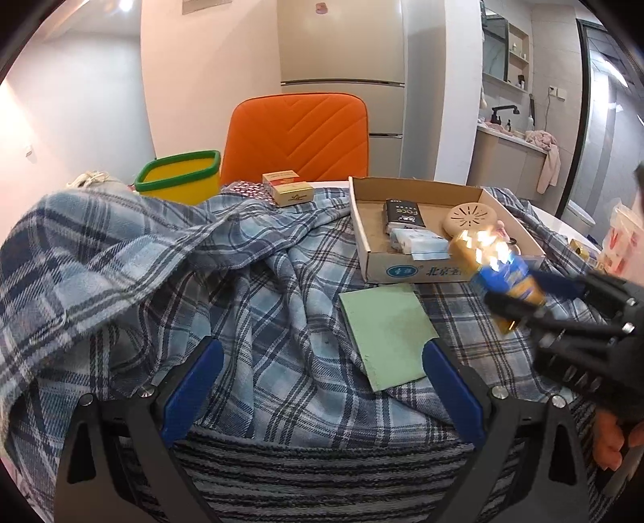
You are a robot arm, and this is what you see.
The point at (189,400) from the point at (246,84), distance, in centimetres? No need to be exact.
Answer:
The distance is about 156 centimetres.
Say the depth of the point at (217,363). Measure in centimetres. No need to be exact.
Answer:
Its depth is about 10 centimetres.
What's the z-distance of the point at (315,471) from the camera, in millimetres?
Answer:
I'd estimate 97 millimetres.
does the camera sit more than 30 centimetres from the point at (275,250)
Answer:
no
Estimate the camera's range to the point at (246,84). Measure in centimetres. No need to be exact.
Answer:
Close to 109 centimetres.
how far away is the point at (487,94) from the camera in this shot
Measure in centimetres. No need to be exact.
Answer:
I'd say 114 centimetres.
